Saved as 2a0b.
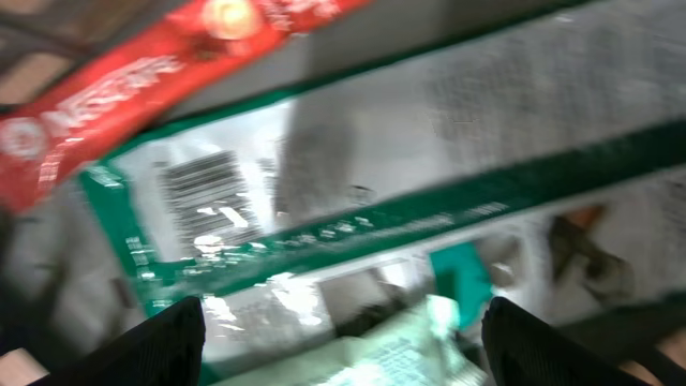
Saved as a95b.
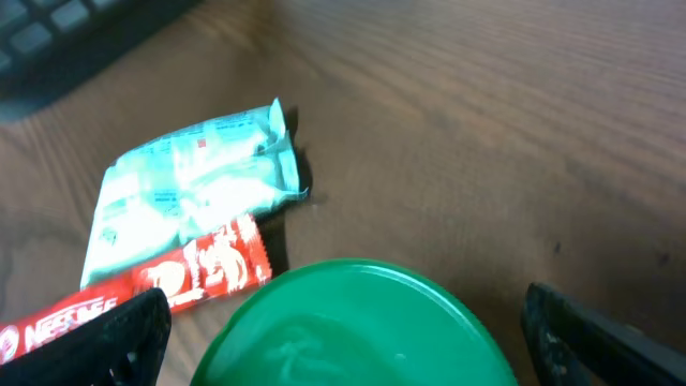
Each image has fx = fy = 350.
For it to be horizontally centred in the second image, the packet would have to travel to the right.
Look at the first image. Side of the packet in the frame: left.
